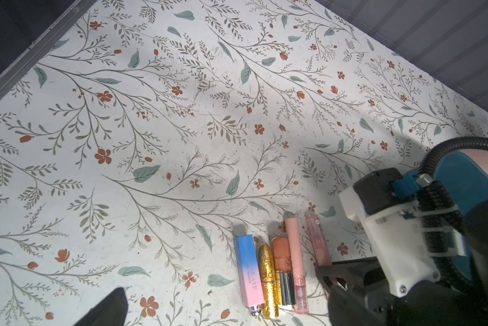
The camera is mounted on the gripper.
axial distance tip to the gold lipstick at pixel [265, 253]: 12 centimeters
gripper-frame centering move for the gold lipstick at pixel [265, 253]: 5 centimeters to the right and 9 centimeters down
